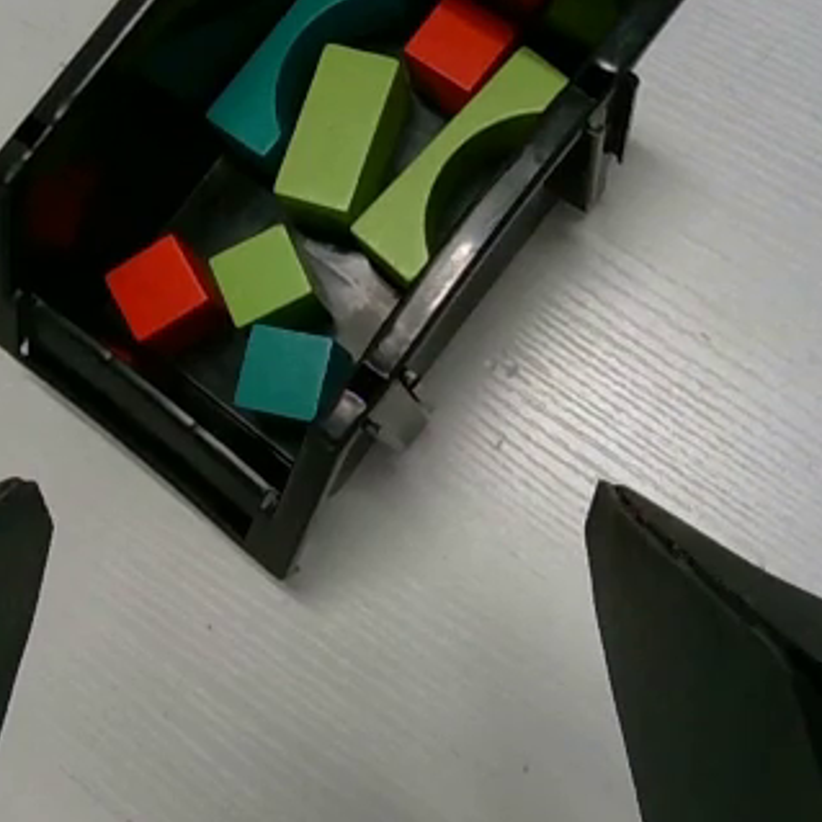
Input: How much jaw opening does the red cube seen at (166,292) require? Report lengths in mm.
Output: Around 29 millimetres across.
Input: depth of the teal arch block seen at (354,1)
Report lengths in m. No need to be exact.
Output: Roughly 0.31 metres.
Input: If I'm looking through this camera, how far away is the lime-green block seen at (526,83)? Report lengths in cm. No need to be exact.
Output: Roughly 29 centimetres from the viewpoint.
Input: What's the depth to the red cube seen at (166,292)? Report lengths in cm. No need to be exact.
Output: It's about 30 centimetres away.
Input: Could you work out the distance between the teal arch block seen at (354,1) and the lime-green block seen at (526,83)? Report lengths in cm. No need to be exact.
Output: I'd say 6 centimetres.
